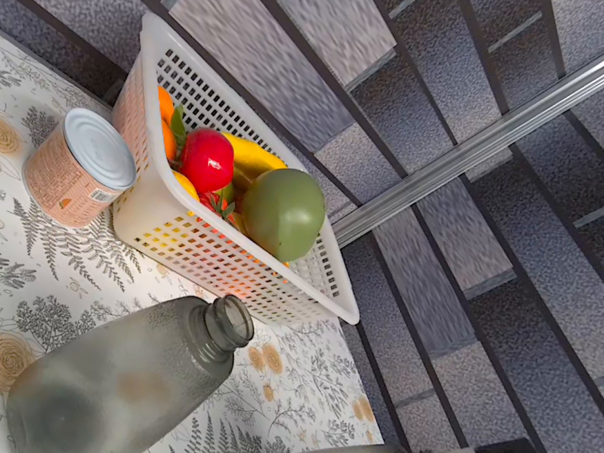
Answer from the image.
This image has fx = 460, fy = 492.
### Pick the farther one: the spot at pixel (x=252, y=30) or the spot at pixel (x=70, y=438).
spot at pixel (x=252, y=30)

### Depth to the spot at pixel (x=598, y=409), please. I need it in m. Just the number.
0.727

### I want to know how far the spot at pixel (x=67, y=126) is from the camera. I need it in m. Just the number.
0.346

